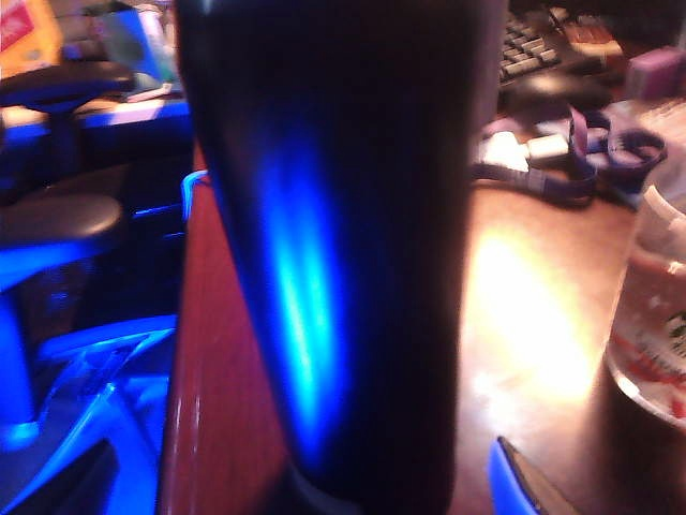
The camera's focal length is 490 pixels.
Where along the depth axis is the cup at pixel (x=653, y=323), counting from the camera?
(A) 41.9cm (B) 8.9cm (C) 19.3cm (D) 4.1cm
C
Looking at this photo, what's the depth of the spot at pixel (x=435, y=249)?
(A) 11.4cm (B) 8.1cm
A
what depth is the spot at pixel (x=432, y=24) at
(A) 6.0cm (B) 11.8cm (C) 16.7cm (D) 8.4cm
D
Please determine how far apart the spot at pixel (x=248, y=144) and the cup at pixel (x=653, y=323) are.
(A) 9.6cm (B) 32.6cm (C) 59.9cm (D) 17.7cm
D
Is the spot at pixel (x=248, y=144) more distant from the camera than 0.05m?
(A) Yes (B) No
A
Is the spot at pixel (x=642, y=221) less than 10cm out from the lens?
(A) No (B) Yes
A
